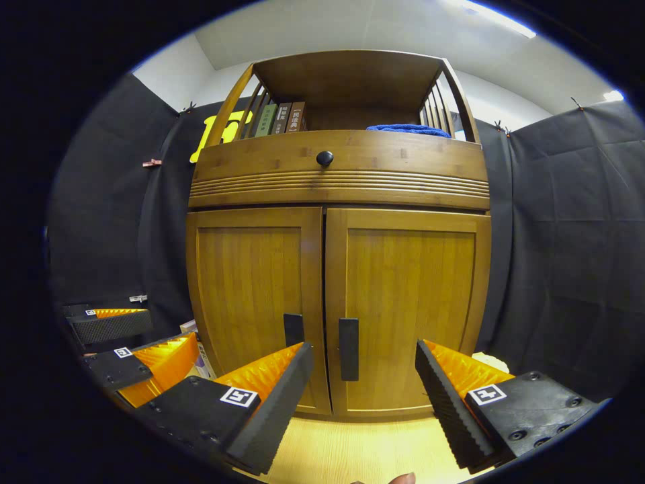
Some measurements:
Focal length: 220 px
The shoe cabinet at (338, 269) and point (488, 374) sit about 0.265 m from each other.
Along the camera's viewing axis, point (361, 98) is 0.693 m out.
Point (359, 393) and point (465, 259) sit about 0.346 m from each other.
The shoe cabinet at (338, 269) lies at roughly 0.321 m from the camera.
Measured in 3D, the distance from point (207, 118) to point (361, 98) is 0.953 m.
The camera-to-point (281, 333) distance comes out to 0.340 m.
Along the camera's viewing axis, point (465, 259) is 0.283 m out.
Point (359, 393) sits 0.317 m from the camera.
